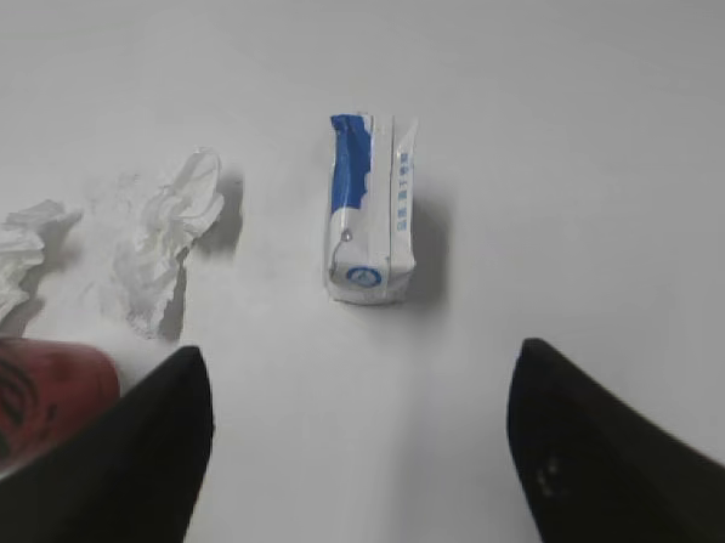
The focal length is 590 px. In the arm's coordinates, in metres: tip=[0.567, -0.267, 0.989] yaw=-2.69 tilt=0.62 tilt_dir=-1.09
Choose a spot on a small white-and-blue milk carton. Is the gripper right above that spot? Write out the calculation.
Small white-and-blue milk carton: at (369, 207)
Spot straight below the gripper: (366, 386)
Gap right in the picture ≈ 0.003 m
Gap up in the picture ≈ 0.068 m
Picture right, in the arm's axes = (cos(yaw), sin(yaw)) = (cos(-2.69), sin(-2.69)) = (-0.900, -0.436)
Picture up, in the arm's axes = (-sin(yaw), cos(yaw)) = (0.436, -0.900)
Move = gap right × picture right + gap up × picture up = 0.003 × (-0.900, -0.436) + 0.068 × (0.436, -0.900) = (0.027, -0.063) m
New position = tip + move = (0.567, -0.267) + (0.027, -0.063) = (0.594, -0.330) m
Length of the move = √(0.027² + (-0.063)²) = 0.069 m
Lined up (within 0.02 m)? 0.069 ≥ 0.02, so no
